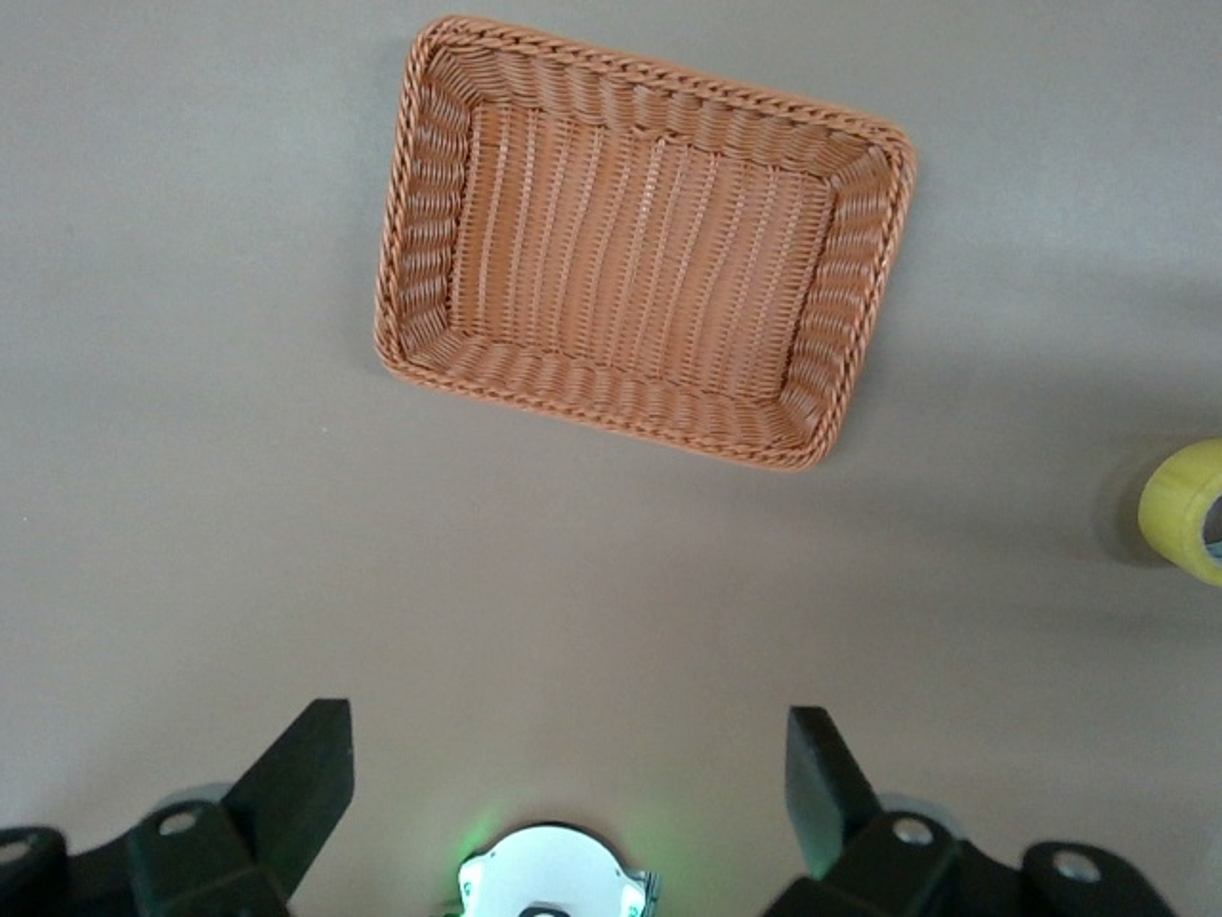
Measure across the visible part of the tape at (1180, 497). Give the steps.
True span ≈ 9.1 cm
Opposite edges: (1179, 451), (1179, 566)
Span in the image = 566 − 451 = 115 px
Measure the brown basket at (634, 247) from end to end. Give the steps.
True span ≈ 34.3 cm
Opposite edges: (390, 186), (878, 306)
Span in the image = √((878 − 390)² + (306 − 186)²) = 503 px
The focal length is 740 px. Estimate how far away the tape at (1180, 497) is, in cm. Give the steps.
Distance from the camera = focal length × true span ÷ span in the image = 740 × 9.1 ÷ 115 = 58.6 cm
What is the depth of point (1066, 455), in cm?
59.8
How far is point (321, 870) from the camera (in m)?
0.750
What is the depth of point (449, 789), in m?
0.715
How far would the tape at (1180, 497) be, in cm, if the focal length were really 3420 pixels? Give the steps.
Distance from the camera = focal length × true span ÷ span in the image = 3420 × 9.1 ÷ 115 = 270.6 cm
